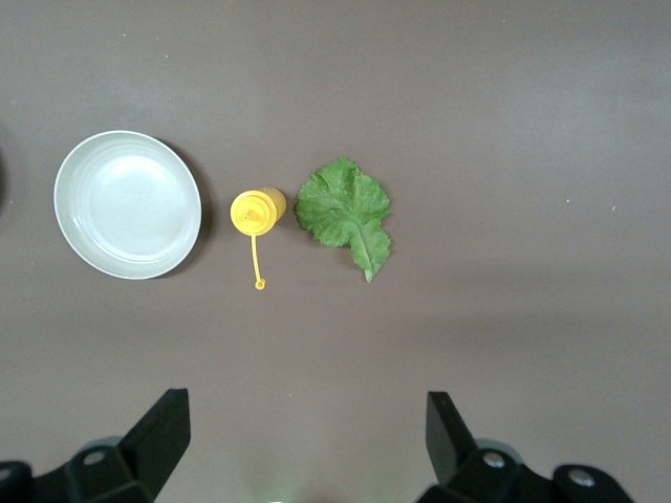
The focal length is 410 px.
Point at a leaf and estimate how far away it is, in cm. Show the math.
Position in the image: (343, 203)
Opposite edges: (309, 178), (389, 244)
Apparent size = sqrt((389 - 309)**2 + (244 - 178)**2) = 104 px
Physical size ~ 14.1 cm
Distance = focal length * physical size / apparent size = 410 * 14.1 / 104 = 55.6 cm
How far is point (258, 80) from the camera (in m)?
0.53
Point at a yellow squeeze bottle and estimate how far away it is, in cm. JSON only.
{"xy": [257, 210], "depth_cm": 40.9}
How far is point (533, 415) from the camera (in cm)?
61.7
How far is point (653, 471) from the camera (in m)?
0.63
